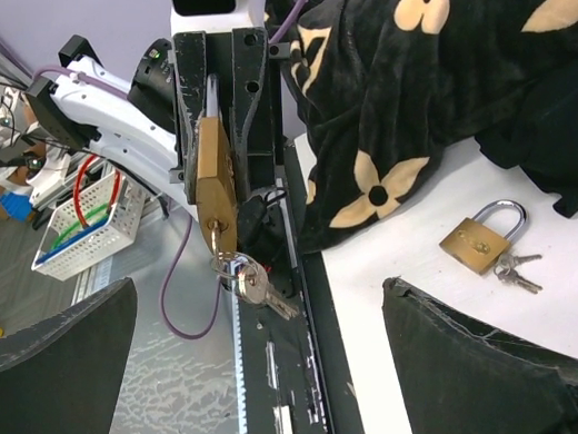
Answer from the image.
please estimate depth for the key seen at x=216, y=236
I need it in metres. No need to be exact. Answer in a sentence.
The range from the camera to the key seen at x=216, y=236 is 0.19 m.

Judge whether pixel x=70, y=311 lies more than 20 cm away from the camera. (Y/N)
N

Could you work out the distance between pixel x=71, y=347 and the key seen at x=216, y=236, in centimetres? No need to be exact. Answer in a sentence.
The real-world distance between pixel x=71, y=347 and the key seen at x=216, y=236 is approximately 10 cm.

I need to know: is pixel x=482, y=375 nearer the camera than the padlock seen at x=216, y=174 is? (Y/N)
Y

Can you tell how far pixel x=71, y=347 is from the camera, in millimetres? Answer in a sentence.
Measured from the camera, pixel x=71, y=347 is 94 mm away.

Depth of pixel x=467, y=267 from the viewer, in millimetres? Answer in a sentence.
Looking through the camera, pixel x=467, y=267 is about 539 mm away.

